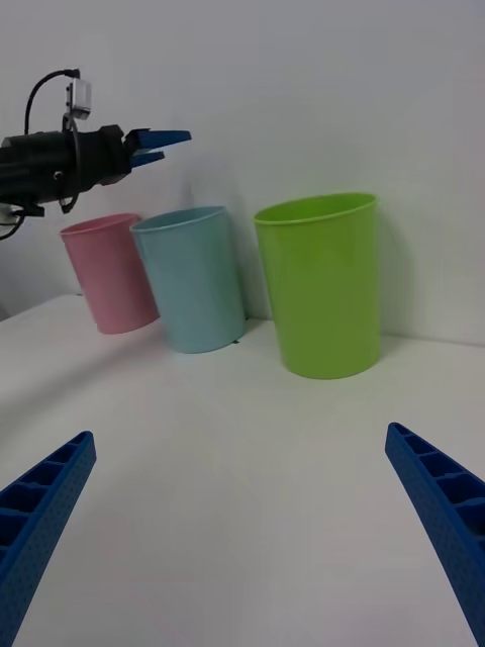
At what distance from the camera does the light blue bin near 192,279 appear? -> I'd estimate 59.3 centimetres.
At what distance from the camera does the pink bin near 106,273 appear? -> I'd estimate 73.5 centimetres.
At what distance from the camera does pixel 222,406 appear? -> I'd estimate 52.4 centimetres.
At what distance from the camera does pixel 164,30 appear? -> I'd estimate 56.6 centimetres.
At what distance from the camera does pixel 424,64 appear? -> I'd estimate 40.4 centimetres.
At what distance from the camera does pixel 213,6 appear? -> I'd estimate 50.9 centimetres.
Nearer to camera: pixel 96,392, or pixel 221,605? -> That's pixel 221,605.
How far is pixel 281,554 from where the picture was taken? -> 33.2 centimetres or so.
